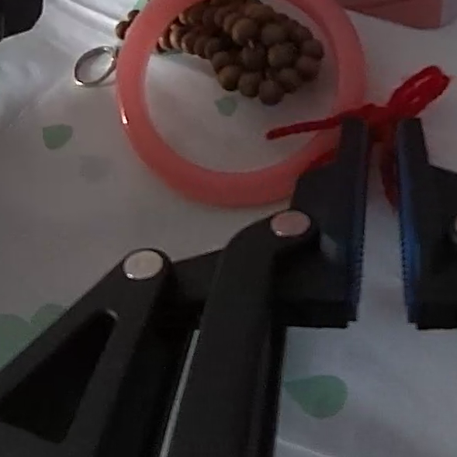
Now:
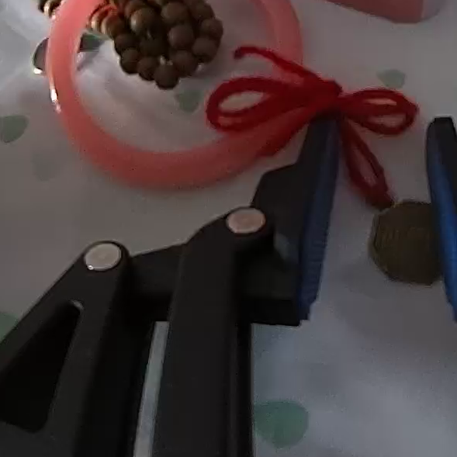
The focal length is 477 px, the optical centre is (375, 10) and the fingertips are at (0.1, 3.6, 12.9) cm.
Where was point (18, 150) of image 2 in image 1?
[63, 157]
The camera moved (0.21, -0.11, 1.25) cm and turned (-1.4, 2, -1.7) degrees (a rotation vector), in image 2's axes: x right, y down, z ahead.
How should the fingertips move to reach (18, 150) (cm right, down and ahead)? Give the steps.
Match in image 1: (63, 157)
Lens distortion: too large to triangulate
Depth: about 11.2 cm
Right of the camera: about -11.1 cm
Down from the camera: about 4.3 cm
From the fingertips = (right, down, depth) - fingertips = (-11.1, 4.3, 11.2) - (0.1, 3.6, 12.9) = (-11.2, 0.7, -1.7) cm
Is that point where the fingertips would close? no
